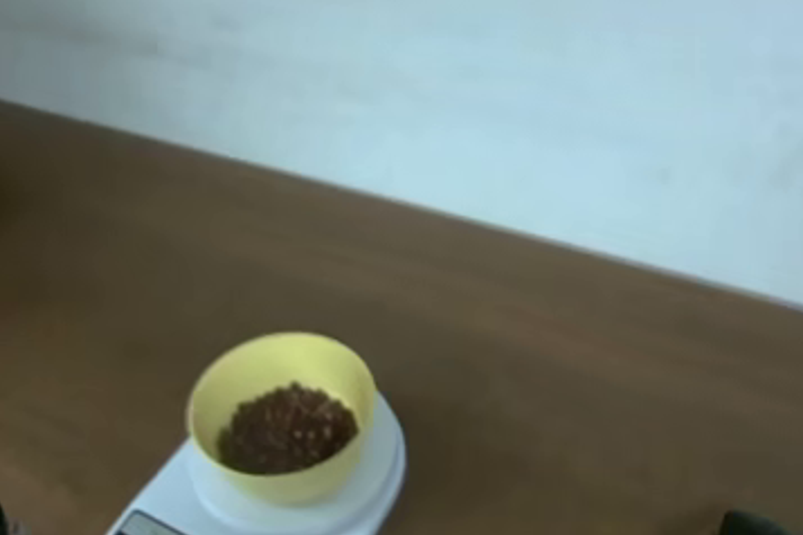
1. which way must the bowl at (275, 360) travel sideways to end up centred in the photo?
right
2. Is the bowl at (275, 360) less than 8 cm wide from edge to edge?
nope
